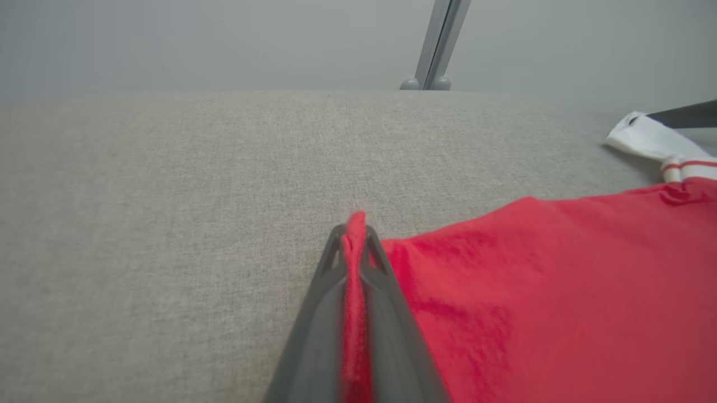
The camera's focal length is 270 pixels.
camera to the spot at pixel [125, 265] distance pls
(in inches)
4.2
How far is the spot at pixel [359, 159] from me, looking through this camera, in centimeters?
16.8
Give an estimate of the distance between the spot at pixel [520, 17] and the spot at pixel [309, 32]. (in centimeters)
41.0
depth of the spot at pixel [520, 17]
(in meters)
0.519
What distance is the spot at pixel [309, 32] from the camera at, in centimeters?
44.7
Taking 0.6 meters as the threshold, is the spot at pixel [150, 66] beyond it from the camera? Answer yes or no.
No
